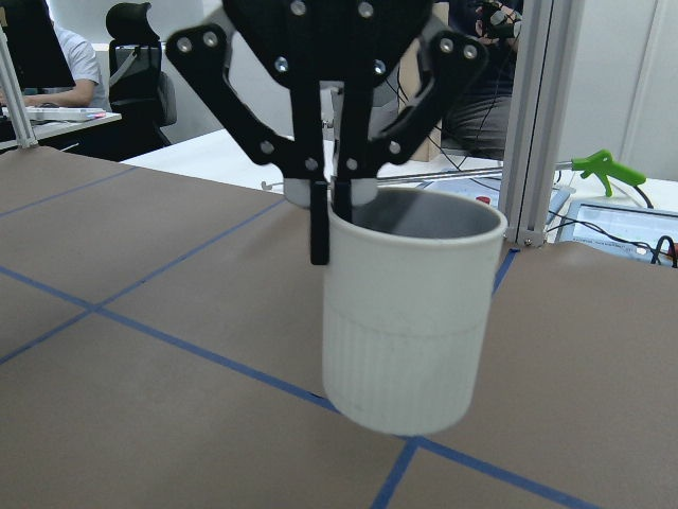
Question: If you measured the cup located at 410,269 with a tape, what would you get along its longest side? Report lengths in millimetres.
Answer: About 130 mm.

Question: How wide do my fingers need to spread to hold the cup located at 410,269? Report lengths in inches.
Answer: About 3.1 in.

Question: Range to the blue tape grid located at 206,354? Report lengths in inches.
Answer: About 19.3 in.

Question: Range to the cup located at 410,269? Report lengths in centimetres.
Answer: About 20.5 cm.

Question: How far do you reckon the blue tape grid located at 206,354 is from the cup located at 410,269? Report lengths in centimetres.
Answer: About 34.3 cm.

